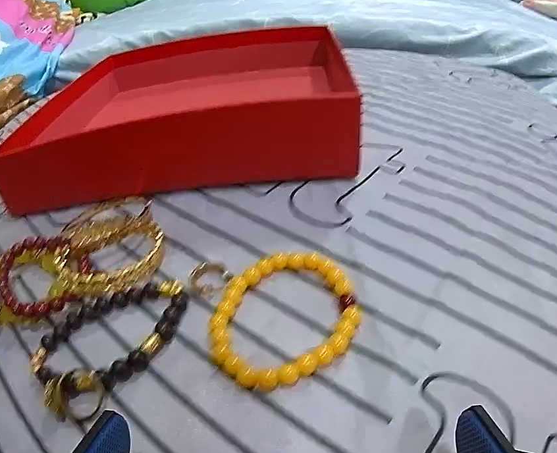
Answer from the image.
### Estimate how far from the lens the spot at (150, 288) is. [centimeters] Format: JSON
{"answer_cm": 17.4}

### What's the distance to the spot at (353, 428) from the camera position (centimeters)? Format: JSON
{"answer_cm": 11.9}

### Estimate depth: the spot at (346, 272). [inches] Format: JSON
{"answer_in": 6.9}

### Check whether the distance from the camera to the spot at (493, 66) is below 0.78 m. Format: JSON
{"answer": true}

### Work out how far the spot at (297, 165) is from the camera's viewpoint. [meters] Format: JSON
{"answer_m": 0.225}

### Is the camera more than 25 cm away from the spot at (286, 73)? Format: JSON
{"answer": true}

